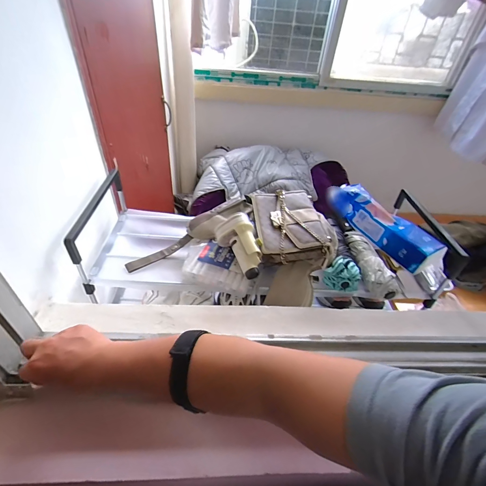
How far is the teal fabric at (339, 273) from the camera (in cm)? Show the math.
Edge pixels: (322, 275), (361, 275)
True size ≈ 9.2 cm
Apparent size = 361 − 322 = 39 px
Focal length ≈ 290 px
Distance from the camera = focal length × true size / apparent size = 290 × 9.2 / 39 = 68.4 cm
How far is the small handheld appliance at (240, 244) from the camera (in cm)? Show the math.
Edge pixels: (218, 225), (259, 273)
True size ≈ 14.7 cm
Apparent size = √((259 − 218)² + (273 − 225)²) = 63 px
Distance from the camera = focal length × true size / apparent size = 290 × 14.7 / 63 = 67.7 cm
